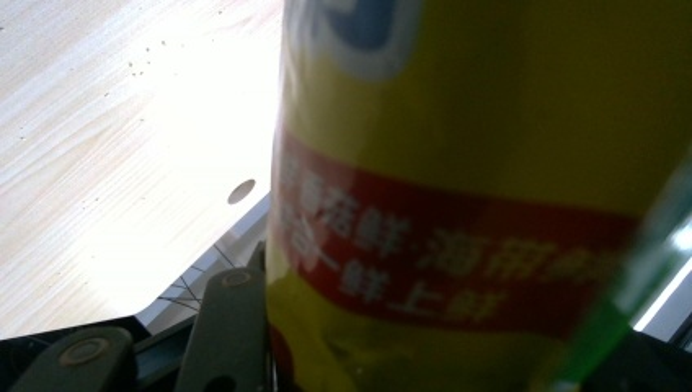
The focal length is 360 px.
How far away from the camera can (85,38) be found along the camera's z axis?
204 mm

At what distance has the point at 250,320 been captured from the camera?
68 millimetres

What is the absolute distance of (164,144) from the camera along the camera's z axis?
1.006ft

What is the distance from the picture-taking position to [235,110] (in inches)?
13.99

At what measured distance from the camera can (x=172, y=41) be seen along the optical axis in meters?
0.25

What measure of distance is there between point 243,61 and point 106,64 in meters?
0.12

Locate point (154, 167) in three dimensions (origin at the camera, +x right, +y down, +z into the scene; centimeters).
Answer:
(-17.1, -2.5, 31.6)

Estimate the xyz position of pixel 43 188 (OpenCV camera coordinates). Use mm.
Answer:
(-206, -5, 240)

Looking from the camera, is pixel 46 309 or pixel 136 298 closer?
pixel 46 309

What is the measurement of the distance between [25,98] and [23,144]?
1.18 inches

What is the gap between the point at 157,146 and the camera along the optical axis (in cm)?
30.3

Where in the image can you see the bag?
[490, 164]

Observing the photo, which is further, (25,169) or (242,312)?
(25,169)

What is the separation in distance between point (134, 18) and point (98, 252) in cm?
22.3

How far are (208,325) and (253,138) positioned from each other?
37.3 cm

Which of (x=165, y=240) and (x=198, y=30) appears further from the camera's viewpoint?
(x=165, y=240)

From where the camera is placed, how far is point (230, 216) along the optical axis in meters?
0.52

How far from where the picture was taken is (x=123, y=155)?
27.8cm
